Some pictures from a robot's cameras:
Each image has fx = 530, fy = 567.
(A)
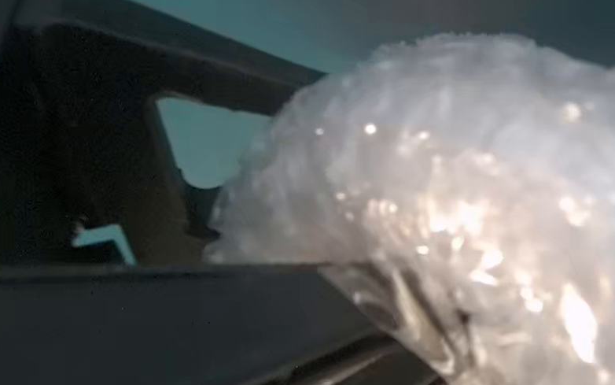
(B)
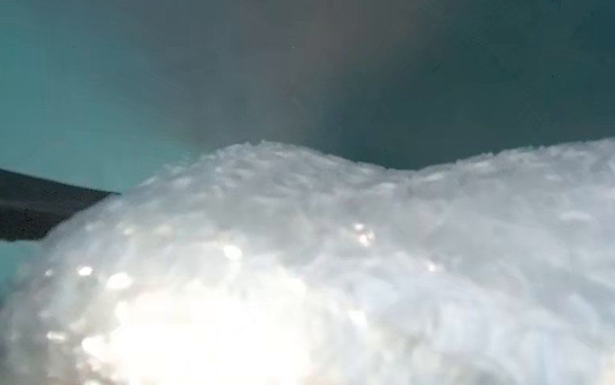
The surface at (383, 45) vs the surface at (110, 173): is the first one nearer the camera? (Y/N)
Y

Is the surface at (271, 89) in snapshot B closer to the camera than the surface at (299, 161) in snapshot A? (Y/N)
N

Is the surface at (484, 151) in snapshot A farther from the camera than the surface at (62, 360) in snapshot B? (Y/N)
N

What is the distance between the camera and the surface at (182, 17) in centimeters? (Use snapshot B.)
roughly 19 cm

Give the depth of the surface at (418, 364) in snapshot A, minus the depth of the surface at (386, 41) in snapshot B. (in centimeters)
-7 cm

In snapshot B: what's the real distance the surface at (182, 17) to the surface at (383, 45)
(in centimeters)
roughly 7 cm

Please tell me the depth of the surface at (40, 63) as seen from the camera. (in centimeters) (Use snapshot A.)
roughly 11 cm

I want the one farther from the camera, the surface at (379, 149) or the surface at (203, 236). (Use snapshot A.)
the surface at (203, 236)

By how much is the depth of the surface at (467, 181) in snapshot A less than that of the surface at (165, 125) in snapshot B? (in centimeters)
14 cm

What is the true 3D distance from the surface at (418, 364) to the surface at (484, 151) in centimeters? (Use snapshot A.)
roughly 4 cm

